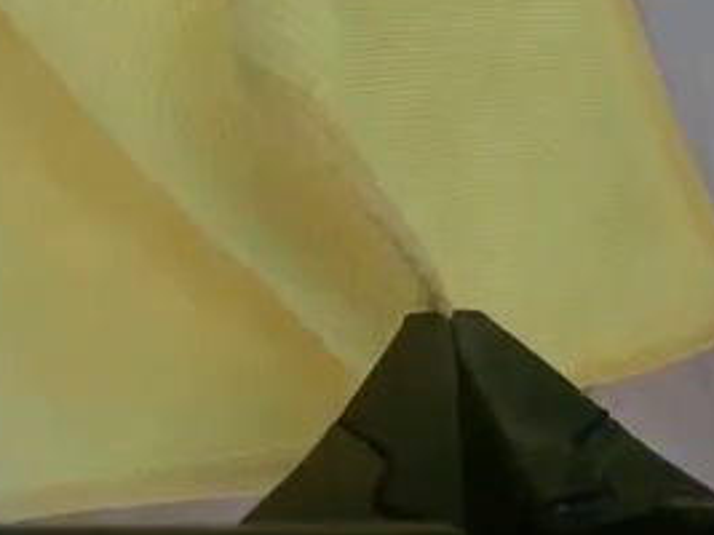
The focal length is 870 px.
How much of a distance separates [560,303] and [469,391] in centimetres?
15.4

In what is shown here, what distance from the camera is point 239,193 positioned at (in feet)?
0.637

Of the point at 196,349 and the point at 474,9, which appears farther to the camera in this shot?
the point at 474,9

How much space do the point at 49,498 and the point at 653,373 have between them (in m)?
0.156

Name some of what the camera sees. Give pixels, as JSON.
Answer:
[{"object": "yellow towel", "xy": [410, 268]}]

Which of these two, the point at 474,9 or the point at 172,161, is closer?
the point at 172,161

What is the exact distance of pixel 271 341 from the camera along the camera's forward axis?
0.203 metres

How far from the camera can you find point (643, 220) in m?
0.244

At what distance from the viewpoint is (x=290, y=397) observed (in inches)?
7.97

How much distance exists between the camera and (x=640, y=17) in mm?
257

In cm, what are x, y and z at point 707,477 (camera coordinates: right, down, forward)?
(9.4, 5.6, 23.9)

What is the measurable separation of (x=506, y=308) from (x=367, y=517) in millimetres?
171

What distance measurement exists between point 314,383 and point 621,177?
107 mm

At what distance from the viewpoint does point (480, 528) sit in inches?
3.29

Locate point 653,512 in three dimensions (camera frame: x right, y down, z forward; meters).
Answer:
(0.019, 0.016, 0.058)

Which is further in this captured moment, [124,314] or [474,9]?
[474,9]

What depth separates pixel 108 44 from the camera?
195 mm

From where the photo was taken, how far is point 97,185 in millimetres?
197
